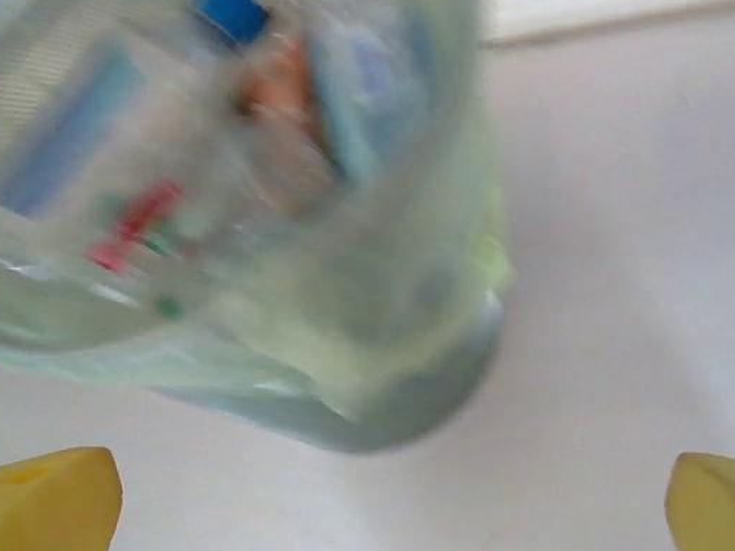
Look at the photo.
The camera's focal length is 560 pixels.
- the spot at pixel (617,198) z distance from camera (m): 0.45
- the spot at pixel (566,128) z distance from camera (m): 0.50
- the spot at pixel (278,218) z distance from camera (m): 0.26
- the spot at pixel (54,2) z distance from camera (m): 0.31
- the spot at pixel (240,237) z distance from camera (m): 0.27
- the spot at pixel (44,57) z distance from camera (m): 0.31
